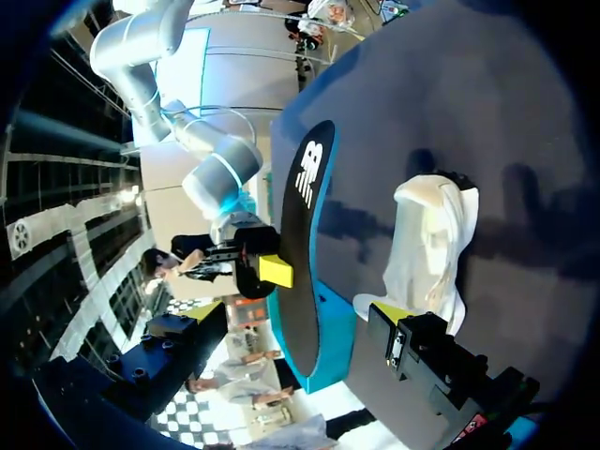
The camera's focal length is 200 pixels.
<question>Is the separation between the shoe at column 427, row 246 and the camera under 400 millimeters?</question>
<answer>yes</answer>
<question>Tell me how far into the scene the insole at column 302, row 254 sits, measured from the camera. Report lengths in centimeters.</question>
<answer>The insole at column 302, row 254 sits 15.8 centimeters from the camera.</answer>
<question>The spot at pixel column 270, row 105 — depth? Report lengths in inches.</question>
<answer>The camera is separated from the spot at pixel column 270, row 105 by 75.7 inches.</answer>
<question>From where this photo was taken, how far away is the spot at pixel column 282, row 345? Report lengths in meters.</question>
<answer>From the viewpoint of this photo, the spot at pixel column 282, row 345 is 0.681 meters away.</answer>
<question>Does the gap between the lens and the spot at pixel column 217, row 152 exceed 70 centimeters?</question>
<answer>no</answer>
